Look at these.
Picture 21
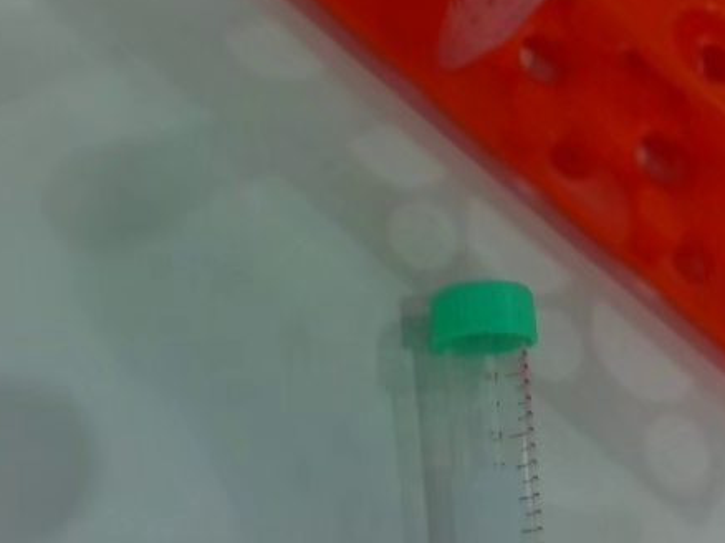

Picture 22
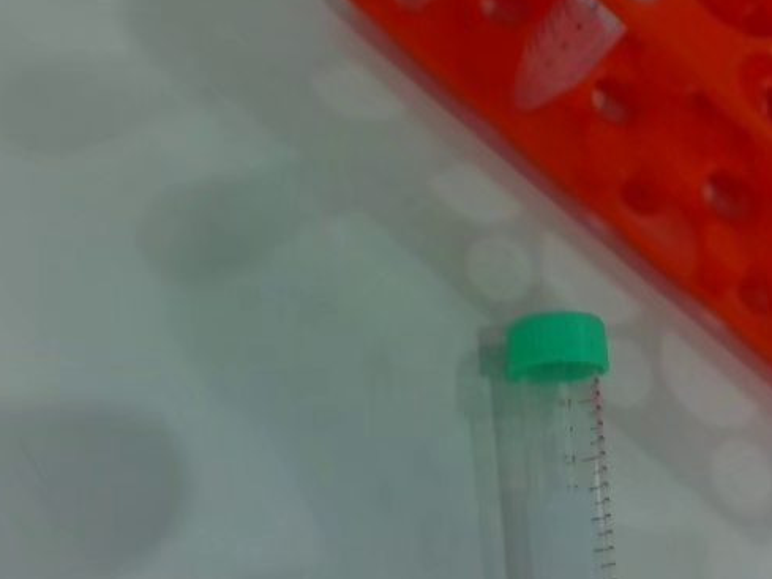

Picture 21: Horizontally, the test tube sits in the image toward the right.
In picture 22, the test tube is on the right.
